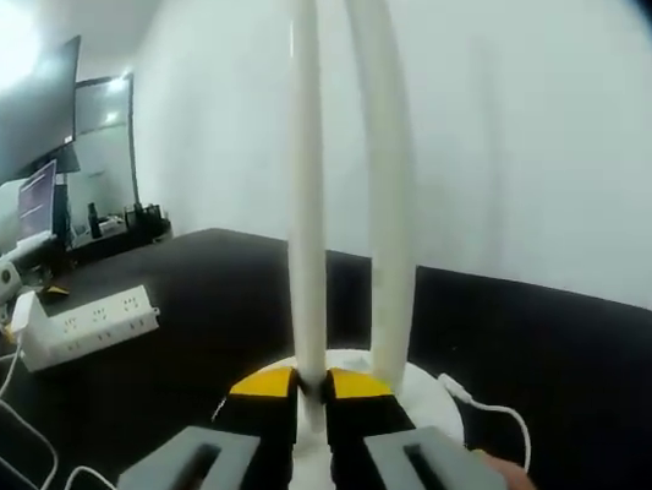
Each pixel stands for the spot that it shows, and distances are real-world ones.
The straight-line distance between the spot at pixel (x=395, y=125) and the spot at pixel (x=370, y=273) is 0.298 m.
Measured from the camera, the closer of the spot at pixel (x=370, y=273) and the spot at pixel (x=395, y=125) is the spot at pixel (x=395, y=125).
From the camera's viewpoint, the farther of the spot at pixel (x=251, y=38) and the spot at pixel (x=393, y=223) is the spot at pixel (x=251, y=38).
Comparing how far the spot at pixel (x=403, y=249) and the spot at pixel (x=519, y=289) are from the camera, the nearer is the spot at pixel (x=403, y=249).
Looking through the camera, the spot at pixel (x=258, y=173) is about 0.602 m away.
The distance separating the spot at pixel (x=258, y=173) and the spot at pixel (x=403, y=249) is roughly 0.571 m.
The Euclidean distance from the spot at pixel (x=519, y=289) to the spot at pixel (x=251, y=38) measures 0.763 m.
